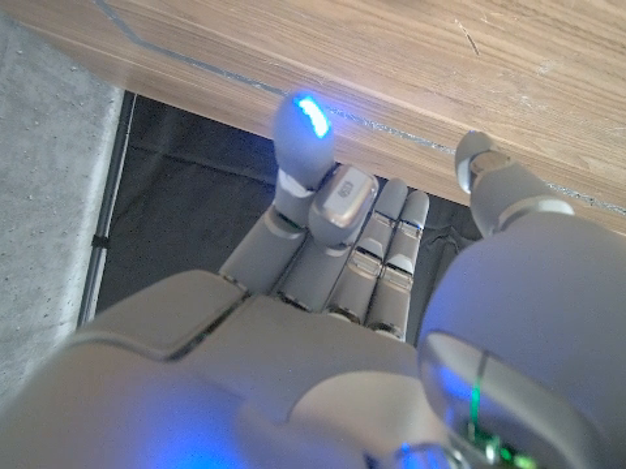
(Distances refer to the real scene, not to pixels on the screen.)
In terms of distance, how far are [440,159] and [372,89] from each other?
0.596ft

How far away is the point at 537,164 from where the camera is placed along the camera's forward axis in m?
0.331

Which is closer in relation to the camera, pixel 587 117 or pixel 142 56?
pixel 587 117

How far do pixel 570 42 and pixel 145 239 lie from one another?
807mm

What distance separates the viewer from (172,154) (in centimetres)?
72.9

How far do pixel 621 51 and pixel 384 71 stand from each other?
0.587ft

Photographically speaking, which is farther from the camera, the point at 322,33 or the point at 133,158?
the point at 133,158

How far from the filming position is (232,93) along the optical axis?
1.584ft

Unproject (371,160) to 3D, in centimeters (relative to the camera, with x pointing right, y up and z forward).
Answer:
(11.6, 13.2, 55.7)

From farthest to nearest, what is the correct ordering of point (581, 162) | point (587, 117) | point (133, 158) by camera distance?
point (133, 158)
point (581, 162)
point (587, 117)

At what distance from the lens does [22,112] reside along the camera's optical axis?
0.569 meters

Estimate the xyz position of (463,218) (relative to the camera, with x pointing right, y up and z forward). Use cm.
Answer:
(36.0, 3.6, 64.0)

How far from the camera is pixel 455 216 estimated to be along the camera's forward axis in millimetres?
643

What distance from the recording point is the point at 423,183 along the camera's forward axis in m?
0.579

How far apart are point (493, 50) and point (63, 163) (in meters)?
0.762

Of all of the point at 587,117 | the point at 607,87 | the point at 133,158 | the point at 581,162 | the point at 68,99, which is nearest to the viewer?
the point at 607,87

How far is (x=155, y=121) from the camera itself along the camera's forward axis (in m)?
0.730

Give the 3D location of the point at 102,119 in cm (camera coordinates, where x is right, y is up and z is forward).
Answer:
(-43.8, 22.6, 70.8)

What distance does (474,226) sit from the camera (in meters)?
0.637

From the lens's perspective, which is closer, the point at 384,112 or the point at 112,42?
the point at 384,112

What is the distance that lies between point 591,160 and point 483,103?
0.151 metres

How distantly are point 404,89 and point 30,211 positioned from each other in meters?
0.694

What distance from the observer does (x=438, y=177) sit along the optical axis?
1.683 feet
